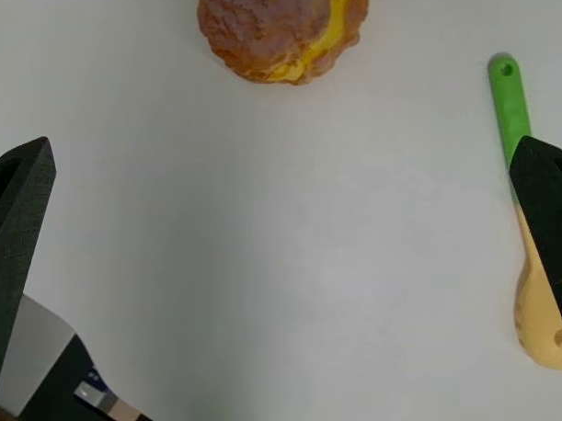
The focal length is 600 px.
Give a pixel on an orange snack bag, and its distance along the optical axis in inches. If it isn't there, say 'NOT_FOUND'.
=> NOT_FOUND
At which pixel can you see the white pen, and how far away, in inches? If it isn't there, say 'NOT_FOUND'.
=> NOT_FOUND
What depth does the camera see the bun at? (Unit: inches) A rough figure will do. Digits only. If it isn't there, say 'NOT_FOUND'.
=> 10
